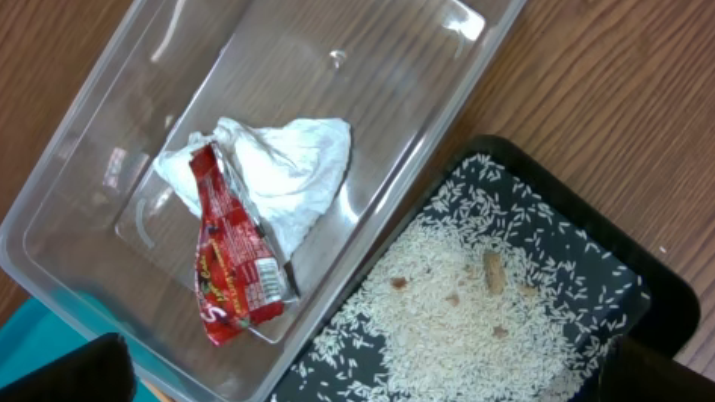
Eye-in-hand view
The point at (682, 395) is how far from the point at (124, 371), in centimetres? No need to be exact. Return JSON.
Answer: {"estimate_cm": 10}
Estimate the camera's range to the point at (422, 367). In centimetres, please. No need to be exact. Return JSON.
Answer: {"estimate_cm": 36}
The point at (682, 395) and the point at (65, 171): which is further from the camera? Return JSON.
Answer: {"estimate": "point at (65, 171)"}
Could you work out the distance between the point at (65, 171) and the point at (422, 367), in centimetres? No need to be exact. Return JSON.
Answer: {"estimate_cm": 27}
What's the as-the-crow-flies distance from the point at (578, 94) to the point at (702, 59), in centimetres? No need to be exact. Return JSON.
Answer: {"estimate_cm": 9}
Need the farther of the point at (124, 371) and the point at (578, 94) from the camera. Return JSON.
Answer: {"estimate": "point at (578, 94)"}
